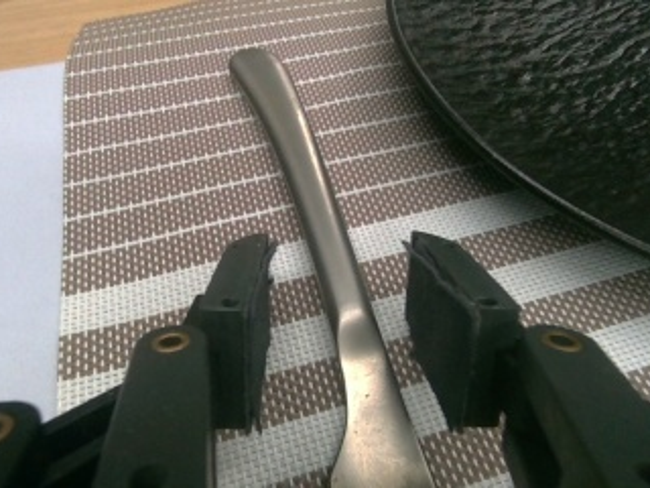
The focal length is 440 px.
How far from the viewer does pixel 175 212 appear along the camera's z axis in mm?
125

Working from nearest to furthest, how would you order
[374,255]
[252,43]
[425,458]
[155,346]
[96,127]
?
[155,346], [425,458], [374,255], [96,127], [252,43]

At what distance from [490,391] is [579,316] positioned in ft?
0.20

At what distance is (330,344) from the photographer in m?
0.11

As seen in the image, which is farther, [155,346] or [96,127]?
[96,127]

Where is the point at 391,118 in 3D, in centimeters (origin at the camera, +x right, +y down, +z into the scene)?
(2.2, -4.1, 14.8)

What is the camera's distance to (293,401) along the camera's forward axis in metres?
0.10

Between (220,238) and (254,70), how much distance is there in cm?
6.5

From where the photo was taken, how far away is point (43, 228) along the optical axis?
120mm

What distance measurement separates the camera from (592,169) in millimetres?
120

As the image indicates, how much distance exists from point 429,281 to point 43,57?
194 millimetres

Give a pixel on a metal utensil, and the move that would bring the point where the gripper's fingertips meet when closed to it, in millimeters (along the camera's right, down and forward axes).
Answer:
[301,153], offset (-9, -34, 17)

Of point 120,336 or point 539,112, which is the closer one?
point 120,336

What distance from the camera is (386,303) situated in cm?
11.0

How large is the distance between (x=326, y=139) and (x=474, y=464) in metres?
0.10

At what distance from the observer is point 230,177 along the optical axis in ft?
0.43

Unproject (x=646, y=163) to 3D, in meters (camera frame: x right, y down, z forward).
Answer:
(0.090, -0.023, 0.129)

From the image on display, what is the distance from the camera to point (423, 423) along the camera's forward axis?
0.10m
